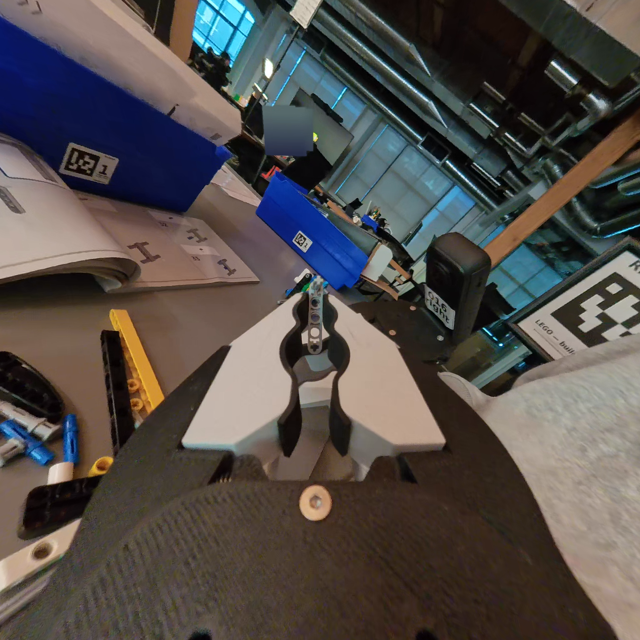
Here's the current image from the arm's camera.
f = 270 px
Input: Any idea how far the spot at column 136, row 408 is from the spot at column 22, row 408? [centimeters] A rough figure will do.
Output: 4 cm
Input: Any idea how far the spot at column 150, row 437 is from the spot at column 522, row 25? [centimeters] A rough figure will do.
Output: 446 cm
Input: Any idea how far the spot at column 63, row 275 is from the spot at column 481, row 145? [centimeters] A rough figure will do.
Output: 570 cm
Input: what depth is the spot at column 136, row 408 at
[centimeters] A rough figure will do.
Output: 15 cm
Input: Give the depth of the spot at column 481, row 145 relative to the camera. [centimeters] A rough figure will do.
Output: 432 cm
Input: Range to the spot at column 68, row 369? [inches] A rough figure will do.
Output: 6 in
